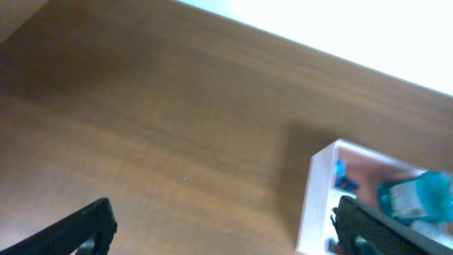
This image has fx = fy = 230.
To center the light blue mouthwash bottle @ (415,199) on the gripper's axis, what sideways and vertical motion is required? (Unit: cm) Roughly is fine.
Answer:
32 centimetres right, 21 centimetres down
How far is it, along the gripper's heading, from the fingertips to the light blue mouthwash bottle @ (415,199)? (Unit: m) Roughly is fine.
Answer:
~0.22 metres
